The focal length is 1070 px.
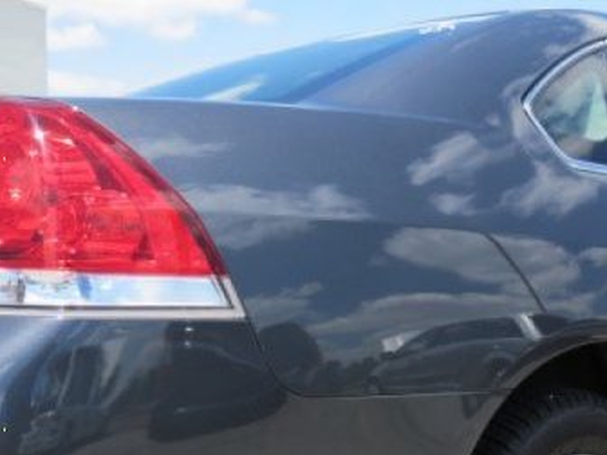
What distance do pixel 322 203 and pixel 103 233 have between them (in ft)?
1.23

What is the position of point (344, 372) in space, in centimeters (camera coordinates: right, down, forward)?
(7, 23, 171)

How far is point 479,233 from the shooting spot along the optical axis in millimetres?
1954

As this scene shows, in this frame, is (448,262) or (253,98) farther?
(253,98)

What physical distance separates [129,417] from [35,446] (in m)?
0.14

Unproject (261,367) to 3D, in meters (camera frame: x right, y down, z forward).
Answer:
(-0.07, 0.22, 1.64)

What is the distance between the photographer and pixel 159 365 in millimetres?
1572

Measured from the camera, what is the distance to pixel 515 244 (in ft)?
6.57

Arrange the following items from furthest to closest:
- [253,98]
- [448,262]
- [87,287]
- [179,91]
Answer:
[179,91]
[253,98]
[448,262]
[87,287]

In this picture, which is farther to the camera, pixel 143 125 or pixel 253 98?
pixel 253 98

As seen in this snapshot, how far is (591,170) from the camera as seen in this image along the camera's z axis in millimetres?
2289

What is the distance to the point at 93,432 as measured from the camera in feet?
4.97

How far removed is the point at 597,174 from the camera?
2295 mm

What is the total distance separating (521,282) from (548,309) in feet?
0.27

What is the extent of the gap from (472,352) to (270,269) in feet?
1.38

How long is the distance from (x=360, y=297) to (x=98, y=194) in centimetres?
45

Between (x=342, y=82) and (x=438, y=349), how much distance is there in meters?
0.66

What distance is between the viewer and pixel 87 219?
5.32ft

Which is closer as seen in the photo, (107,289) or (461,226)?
(107,289)

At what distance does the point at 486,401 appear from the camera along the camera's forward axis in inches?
73.5

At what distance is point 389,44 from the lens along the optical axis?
2444 millimetres

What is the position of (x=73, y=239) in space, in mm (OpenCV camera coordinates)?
(-340, 19, 1605)

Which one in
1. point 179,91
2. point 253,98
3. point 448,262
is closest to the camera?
point 448,262
